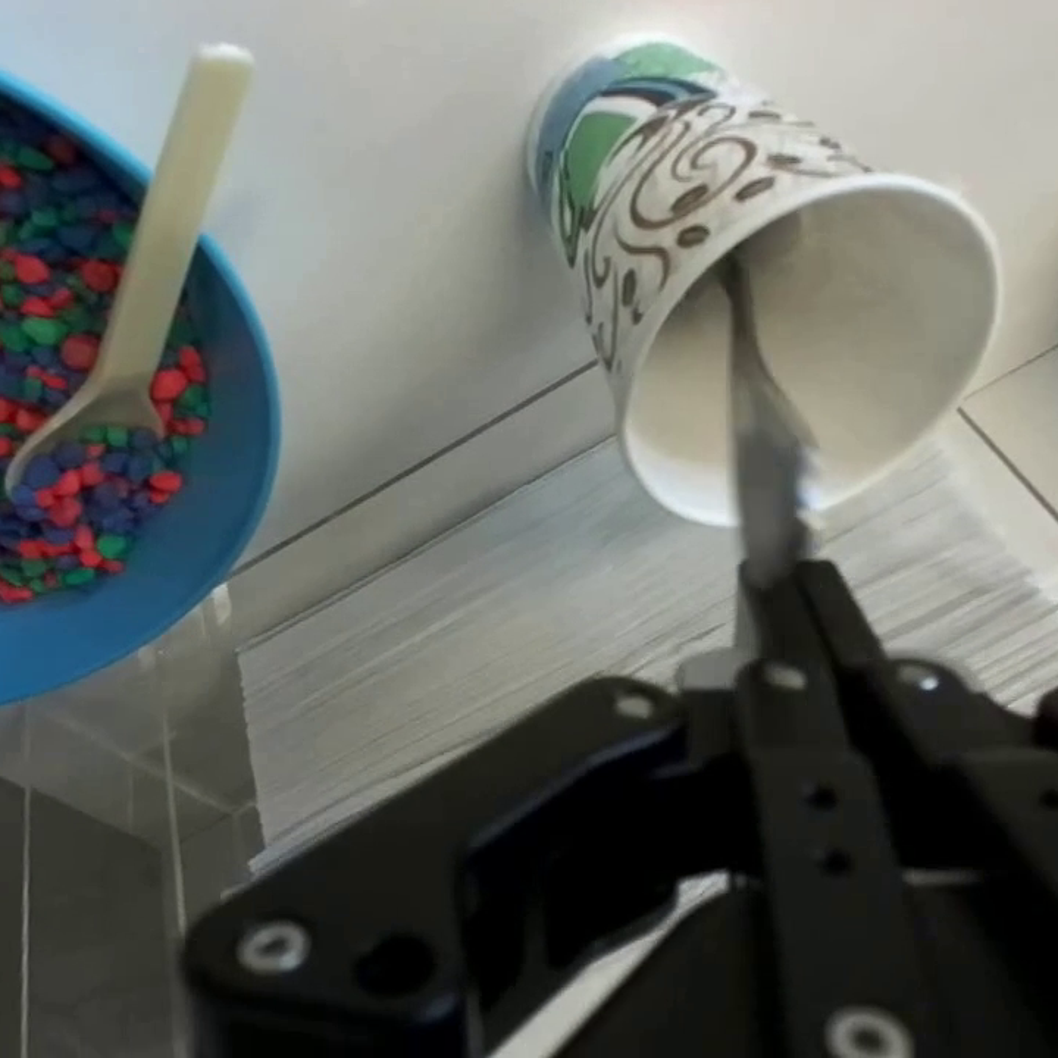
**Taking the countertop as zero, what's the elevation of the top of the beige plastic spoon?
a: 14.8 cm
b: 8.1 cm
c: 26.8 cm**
b

